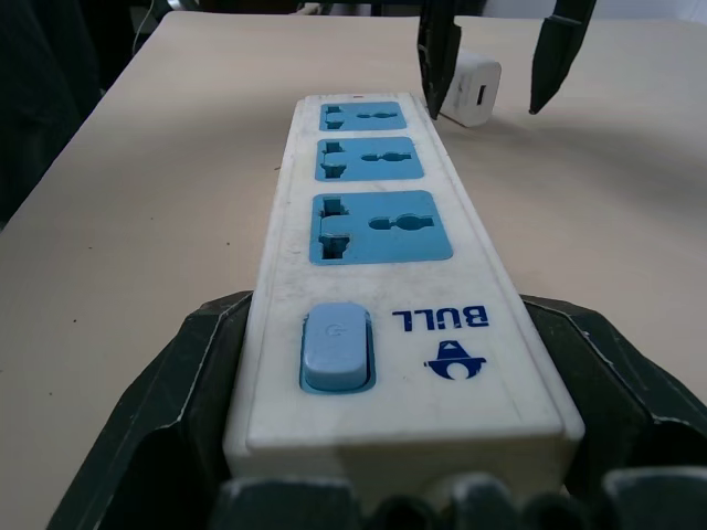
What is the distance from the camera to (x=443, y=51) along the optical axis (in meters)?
0.209

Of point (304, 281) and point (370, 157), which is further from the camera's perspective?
point (370, 157)

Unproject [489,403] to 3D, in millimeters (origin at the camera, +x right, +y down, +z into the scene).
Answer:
(21, 20, 63)

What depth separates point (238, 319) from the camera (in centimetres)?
7.8

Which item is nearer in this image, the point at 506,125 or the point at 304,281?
the point at 304,281

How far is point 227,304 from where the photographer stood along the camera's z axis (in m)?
0.081

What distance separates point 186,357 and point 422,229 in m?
0.059

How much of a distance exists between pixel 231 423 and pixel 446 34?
206 mm

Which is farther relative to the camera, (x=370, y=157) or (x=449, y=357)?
(x=370, y=157)

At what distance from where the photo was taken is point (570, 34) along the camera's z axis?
211mm

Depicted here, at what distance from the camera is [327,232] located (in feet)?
0.329

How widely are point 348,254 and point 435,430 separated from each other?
0.139 feet

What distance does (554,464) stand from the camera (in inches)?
2.50

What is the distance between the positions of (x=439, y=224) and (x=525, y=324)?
34mm

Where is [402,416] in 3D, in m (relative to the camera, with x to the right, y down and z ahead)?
(0.008, 0.022, 0.062)

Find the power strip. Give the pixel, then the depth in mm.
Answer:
[380, 276], 86 mm

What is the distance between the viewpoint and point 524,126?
0.269 meters

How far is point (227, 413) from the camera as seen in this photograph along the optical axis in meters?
0.066
